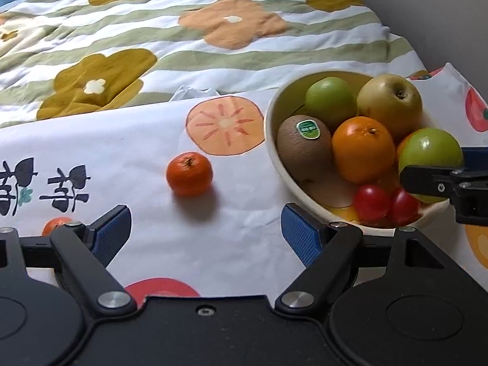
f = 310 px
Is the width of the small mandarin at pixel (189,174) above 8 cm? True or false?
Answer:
False
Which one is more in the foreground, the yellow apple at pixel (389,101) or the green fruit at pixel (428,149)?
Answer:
The green fruit
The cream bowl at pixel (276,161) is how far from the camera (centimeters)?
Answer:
24.3 cm
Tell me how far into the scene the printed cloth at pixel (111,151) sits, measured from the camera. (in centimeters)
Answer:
30.0 cm
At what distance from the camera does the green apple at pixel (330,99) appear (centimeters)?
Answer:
27.1 cm
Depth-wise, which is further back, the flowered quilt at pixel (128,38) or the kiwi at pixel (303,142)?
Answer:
The flowered quilt
